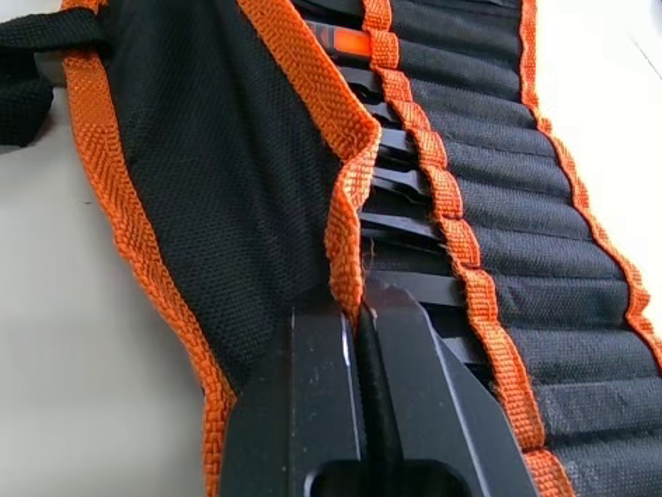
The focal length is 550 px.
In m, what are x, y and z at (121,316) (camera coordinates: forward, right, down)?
(0.102, -0.040, 0.013)

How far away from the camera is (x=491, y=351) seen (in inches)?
4.80

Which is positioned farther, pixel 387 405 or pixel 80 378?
pixel 80 378

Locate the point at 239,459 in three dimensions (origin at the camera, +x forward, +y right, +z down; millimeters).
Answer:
(58, -10, 23)

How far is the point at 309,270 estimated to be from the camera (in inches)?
4.07

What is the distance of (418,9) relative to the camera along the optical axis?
0.192 metres

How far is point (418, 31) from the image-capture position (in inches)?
7.49

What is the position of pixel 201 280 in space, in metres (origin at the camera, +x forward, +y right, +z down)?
(0.104, -0.025, 0.006)

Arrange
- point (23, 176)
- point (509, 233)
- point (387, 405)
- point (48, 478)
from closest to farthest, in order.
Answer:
point (387, 405) → point (48, 478) → point (23, 176) → point (509, 233)

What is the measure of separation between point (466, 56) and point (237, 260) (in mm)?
134

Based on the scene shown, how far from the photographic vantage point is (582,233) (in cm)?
17.2

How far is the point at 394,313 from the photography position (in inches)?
3.04

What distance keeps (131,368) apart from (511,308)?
0.290ft

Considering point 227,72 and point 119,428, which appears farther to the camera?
point 227,72

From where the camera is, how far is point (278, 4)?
4.84 inches

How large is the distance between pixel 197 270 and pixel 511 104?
13.9cm

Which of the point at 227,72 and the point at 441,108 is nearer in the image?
the point at 227,72

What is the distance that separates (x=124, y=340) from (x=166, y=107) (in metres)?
0.056

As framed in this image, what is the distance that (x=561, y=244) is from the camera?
0.162 metres

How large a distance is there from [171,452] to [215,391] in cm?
1.3

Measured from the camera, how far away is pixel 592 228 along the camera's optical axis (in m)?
0.175

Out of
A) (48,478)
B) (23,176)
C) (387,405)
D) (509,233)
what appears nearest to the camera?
(387,405)

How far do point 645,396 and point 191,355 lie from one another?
0.357 feet
